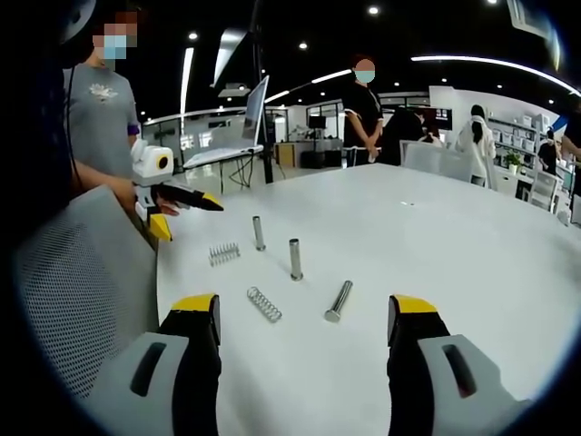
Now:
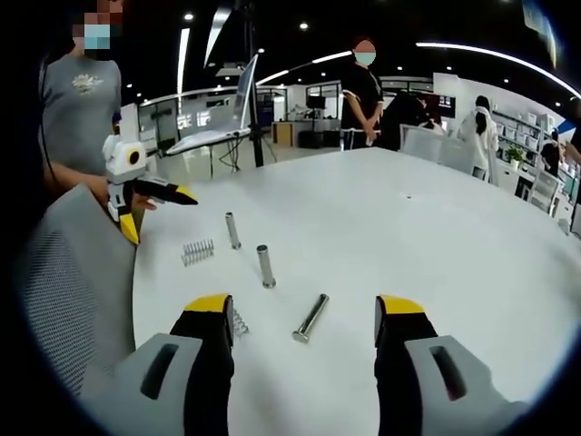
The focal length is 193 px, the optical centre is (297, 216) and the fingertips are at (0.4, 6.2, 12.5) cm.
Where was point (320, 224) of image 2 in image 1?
[336, 228]
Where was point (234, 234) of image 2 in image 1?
[260, 237]
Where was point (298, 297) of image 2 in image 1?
[324, 286]
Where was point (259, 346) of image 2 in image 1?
[293, 328]
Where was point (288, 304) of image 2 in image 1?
[316, 292]
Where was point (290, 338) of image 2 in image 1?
[321, 318]
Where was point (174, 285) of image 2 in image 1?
[202, 283]
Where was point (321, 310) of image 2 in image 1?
[347, 293]
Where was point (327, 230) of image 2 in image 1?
[343, 232]
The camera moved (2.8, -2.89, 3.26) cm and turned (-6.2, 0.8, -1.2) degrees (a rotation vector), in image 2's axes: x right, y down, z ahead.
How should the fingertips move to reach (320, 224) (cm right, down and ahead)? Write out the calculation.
In image 1: (336, 228)
Lens distortion: small
Without the rotation = (336, 228) rotated by (6.2, -0.8, 1.2) degrees = (333, 208)
Shift in y = 208 - 224 = -16 px
Pixels from centre = 208 - 216 = -8 px
Depth = (focal length × move down - pixels from centre × move ahead) / shift = (193 × (-2.89) - (-8) × 3.26) / (-16) = (-557.77 - (-26.08)) / (-16) = -531.69 / (-16) = 33.2 cm
Right of the camera ≈ 3.8 cm
Down from the camera ≈ 1.5 cm
From the fingertips = (right, down, depth) - fingertips = (3.8, 1.5, 33.2) - (0.4, 6.2, 12.5) = (3.4, -4.7, 20.7) cm
Between the fingers? no
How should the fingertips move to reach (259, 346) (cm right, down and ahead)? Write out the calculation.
In image 1: (293, 328)
Lens distortion: too large to triangulate
Depth by eye ≈ 15.0 cm
Right of the camera ≈ -3.7 cm
Down from the camera ≈ 12.4 cm
From the fingertips = (right, down, depth) - fingertips = (-3.7, 12.4, 15.0) - (0.4, 6.2, 12.5) = (-4.1, 6.2, 2.5) cm
Between the fingers? no
